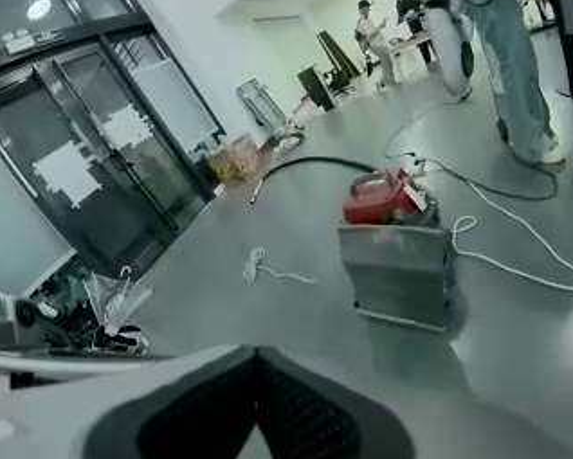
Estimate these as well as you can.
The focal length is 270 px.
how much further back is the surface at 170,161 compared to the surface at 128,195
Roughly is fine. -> The surface at 170,161 is 0.5 meters farther back.
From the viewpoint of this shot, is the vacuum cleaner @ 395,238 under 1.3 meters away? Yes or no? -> Yes
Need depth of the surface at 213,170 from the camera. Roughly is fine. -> I'd say 3.6 meters.
